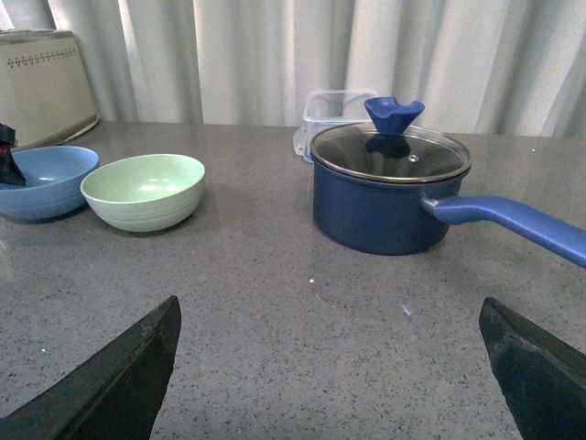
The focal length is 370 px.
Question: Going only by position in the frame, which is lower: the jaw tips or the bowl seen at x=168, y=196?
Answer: the jaw tips

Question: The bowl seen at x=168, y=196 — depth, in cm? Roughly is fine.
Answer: around 37 cm

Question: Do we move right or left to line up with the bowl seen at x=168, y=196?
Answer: left

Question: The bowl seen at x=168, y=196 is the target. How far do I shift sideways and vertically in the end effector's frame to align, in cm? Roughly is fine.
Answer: left by 14 cm, down by 9 cm

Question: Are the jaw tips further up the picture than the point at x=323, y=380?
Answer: yes

